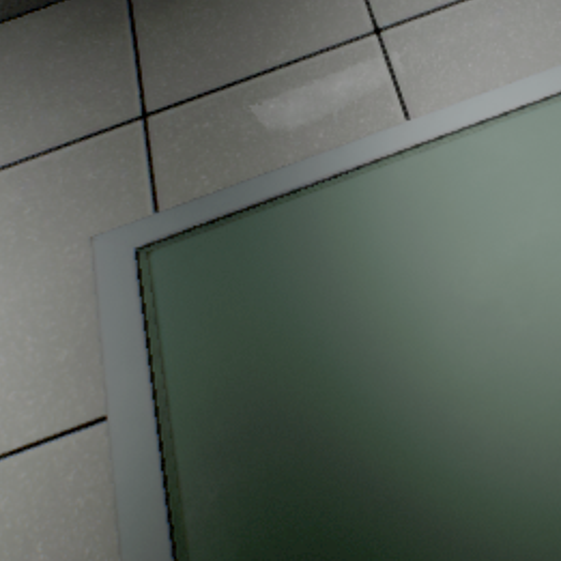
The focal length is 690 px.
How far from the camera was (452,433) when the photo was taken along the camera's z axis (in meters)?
2.00

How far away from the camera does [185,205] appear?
8.05 feet

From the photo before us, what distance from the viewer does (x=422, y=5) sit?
2.36 metres

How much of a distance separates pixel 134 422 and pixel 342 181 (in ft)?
3.09

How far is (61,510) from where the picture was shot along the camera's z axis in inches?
92.7

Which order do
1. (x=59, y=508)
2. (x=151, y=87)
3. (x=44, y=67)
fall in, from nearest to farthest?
(x=59, y=508) → (x=151, y=87) → (x=44, y=67)

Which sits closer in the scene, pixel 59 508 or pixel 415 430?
pixel 415 430

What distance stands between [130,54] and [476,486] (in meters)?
1.98

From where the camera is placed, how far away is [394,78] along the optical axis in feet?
7.64

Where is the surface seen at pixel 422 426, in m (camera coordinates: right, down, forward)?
(0.41, 0.39, 2.03)

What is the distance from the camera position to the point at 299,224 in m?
2.30

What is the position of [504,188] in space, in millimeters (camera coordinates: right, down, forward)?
(709, -287, 2093)

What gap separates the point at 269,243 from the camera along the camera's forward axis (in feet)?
7.62

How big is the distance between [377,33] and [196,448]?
148 centimetres

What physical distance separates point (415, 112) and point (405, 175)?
238 millimetres

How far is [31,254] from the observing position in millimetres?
2632

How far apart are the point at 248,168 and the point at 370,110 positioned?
0.47 m

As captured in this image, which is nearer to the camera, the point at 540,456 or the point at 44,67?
the point at 540,456

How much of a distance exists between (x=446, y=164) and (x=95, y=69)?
1.46 metres

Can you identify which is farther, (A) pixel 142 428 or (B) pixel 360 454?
(A) pixel 142 428

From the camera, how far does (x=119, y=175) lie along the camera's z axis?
2.60 m

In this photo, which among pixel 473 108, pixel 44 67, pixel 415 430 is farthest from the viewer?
pixel 44 67

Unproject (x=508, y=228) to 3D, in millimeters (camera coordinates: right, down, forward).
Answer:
(705, -155, 2060)
